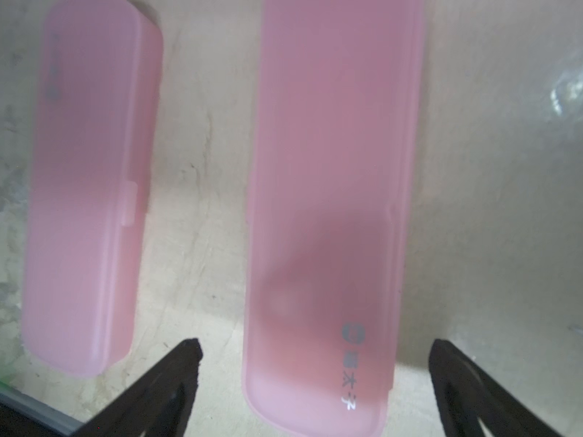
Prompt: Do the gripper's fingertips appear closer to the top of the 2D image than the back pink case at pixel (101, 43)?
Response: no

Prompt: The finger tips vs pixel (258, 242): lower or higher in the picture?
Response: lower

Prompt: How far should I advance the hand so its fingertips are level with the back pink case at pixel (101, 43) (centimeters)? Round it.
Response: 11 cm

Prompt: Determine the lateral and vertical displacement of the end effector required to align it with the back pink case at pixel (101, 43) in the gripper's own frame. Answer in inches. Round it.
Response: 5 in left and 4 in up

